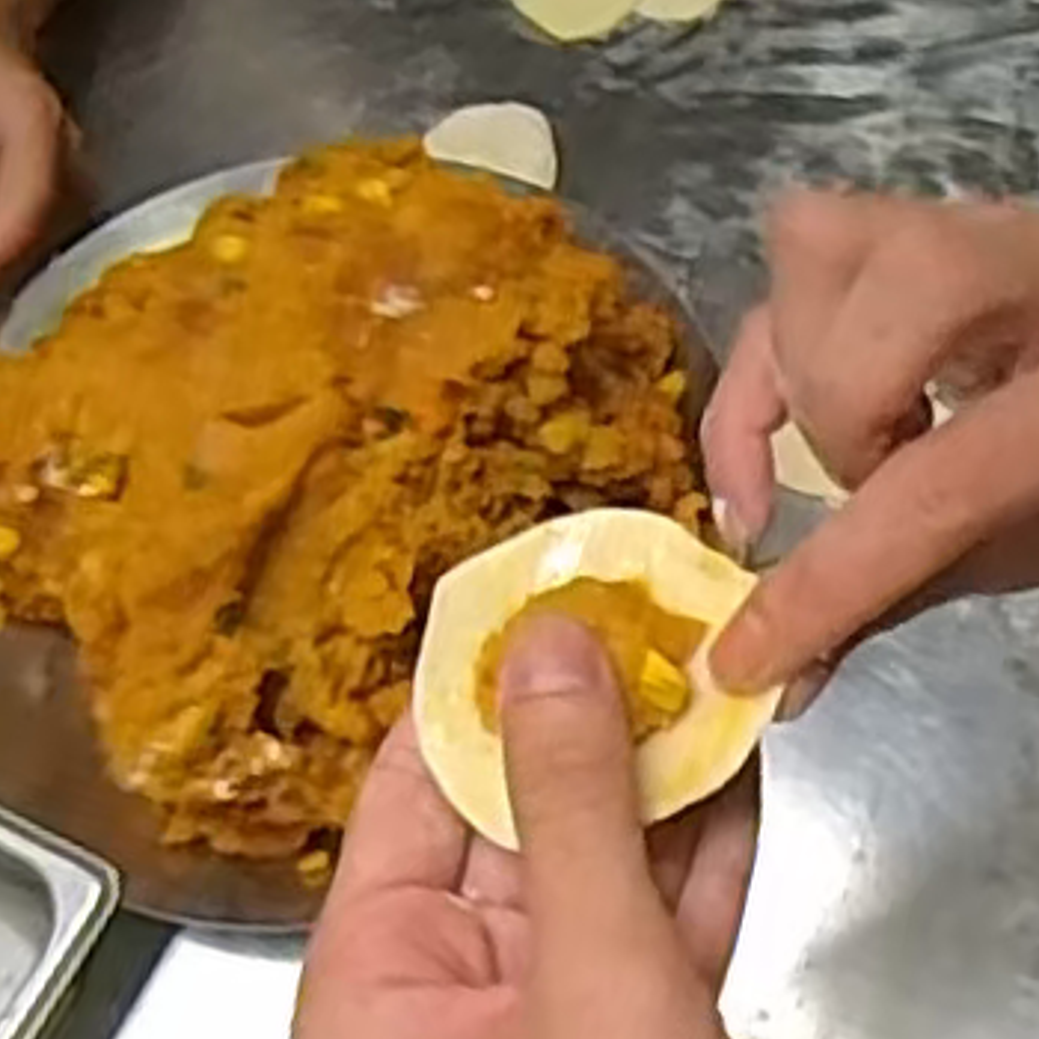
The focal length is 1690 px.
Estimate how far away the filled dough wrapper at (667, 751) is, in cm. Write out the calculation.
Opposite edges: (411, 693), (778, 695)
Physical size ≈ 6.8 cm
Size in pixels = √((778 − 411)² + (695 − 693)²) = 367 px
Distance = focal length × physical size / size in pixels = 1690 × 6.8 / 367 = 31.3 cm
